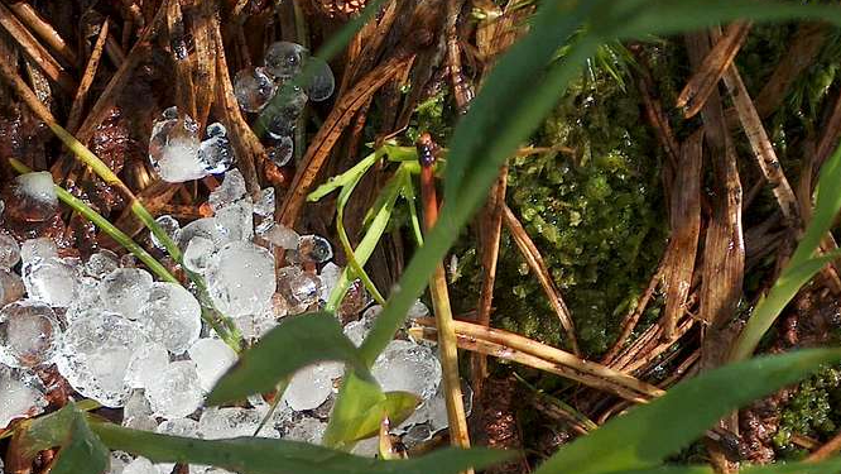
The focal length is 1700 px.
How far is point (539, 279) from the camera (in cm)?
21.4
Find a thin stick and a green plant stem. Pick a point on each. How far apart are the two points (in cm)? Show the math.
Thin stick: pixel (447, 335), depth: about 20.8 cm
Green plant stem: pixel (155, 266), depth: about 20.8 cm
Offset across the image: about 3.7 cm
Depth offset = 20.8 - 20.8 = 0.0 cm
Total distance = sqrt(offset across the image^2 + depth offset^2) = sqrt(3.7^2 + 0.0^2) = 3.7 cm
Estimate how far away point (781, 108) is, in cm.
21.0
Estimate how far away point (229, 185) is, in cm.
21.5
